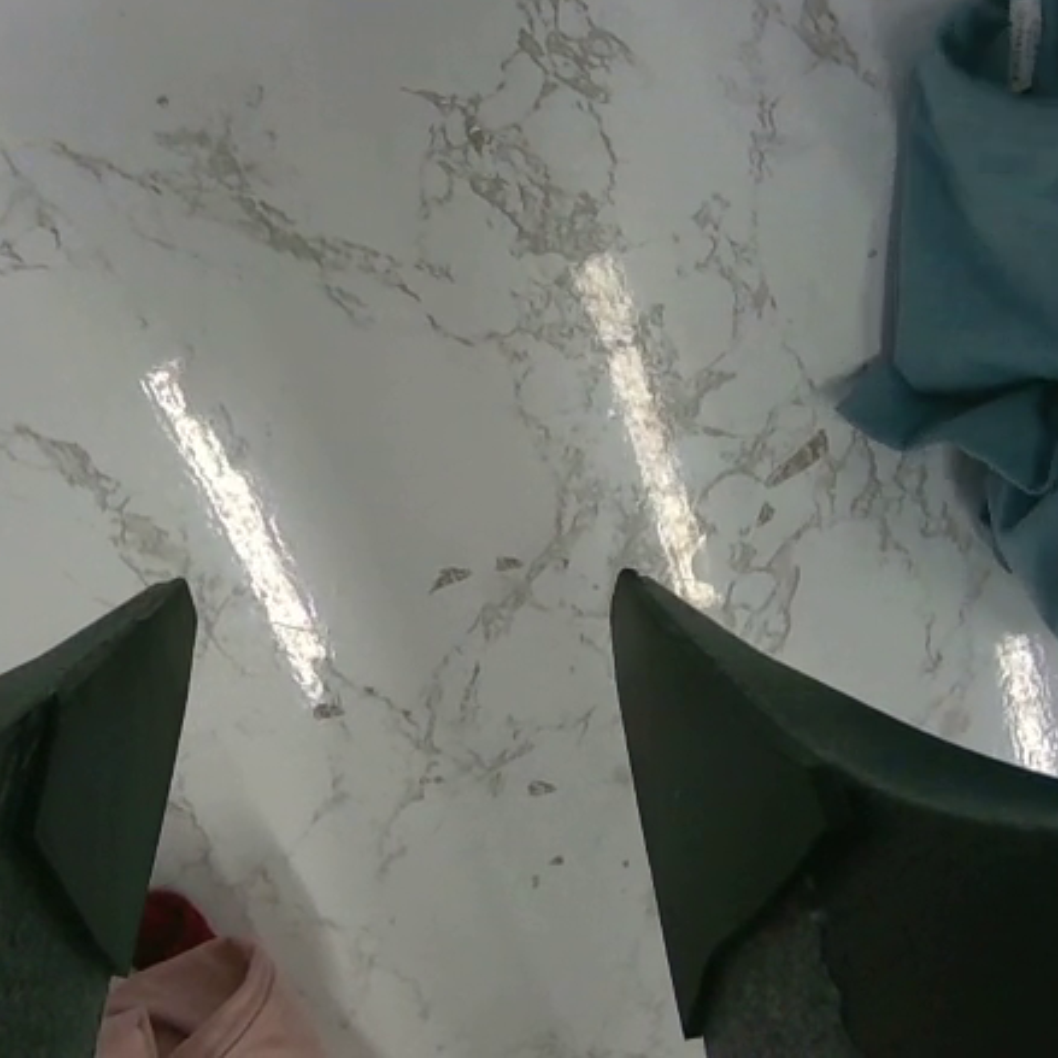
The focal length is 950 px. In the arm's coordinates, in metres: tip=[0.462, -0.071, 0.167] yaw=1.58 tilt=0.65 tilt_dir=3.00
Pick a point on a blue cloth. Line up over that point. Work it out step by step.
Blue cloth: pixel (1025, 357)
Going straight down, the gripper lands at: (347, 429)
Offset right in the image ≈ 0.201 m
Offset up in the image ≈ 0.024 m
Image right, in the arm's axes = (cos(yaw), sin(yaw)) = (cos(1.58), sin(1.58)) = (-0.009, 1.000)
Image up, in the arm's axes = (-sin(yaw), cos(yaw)) = (-1.000, -0.009)
Move = offset right × image right + offset up × image up = 0.201 × (-0.009, 1.000) + 0.024 × (-1.000, -0.009) = (-0.026, 0.201) m
Goal = tip + move = (0.462, -0.071) + (-0.026, 0.201) = (0.436, 0.130) m
Length of the move = √((-0.026)² + 0.201²) = 0.203 m
Lined up already (within 0.02 m)? 0.203 ≥ 0.02, so no
